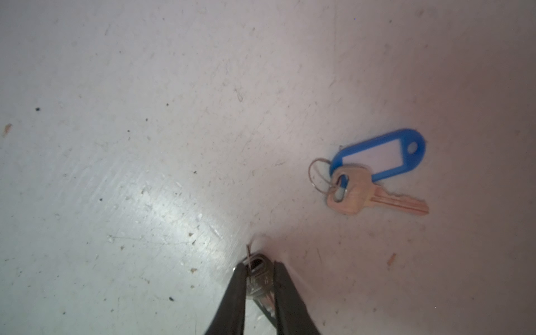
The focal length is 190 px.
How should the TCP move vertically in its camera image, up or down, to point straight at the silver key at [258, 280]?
down

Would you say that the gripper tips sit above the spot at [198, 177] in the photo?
no

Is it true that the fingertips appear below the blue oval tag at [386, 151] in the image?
yes

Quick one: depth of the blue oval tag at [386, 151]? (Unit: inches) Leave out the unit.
4.0

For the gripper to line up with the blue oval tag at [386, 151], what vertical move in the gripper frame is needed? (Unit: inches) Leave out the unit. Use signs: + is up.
1.9

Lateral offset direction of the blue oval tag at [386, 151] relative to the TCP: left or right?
right

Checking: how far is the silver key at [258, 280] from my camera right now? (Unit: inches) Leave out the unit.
4.2

